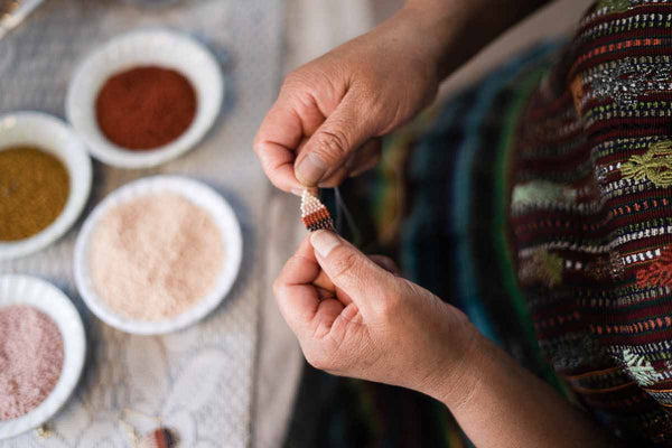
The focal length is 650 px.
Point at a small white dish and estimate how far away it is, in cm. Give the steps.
Pixel: (195, 198)
Opposite edges: (87, 304), (229, 207)
Size in the image = sqrt((229 - 87)^2 + (304 - 207)^2) = 172 px
Physical size ≈ 10.3 cm
Distance from the camera = focal length * physical size / size in the image = 650 * 10.3 / 172 = 38.9 cm
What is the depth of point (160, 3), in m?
0.458
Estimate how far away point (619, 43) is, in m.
0.327
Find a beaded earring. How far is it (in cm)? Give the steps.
Pixel: (315, 213)
Opposite edges: (302, 194), (330, 230)
Size in the image = sqrt((330 - 302)^2 + (230 - 194)^2) = 46 px
Physical size ≈ 2.5 cm
Distance from the camera = focal length * physical size / size in the image = 650 * 2.5 / 46 = 35.3 cm
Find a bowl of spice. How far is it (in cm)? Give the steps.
Pixel: (157, 254)
Opposite edges: (85, 299), (231, 210)
Size in the image = sqrt((231 - 85)^2 + (299 - 210)^2) = 171 px
Physical size ≈ 10.2 cm
Distance from the camera = focal length * physical size / size in the image = 650 * 10.2 / 171 = 38.8 cm
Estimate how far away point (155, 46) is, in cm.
44.1
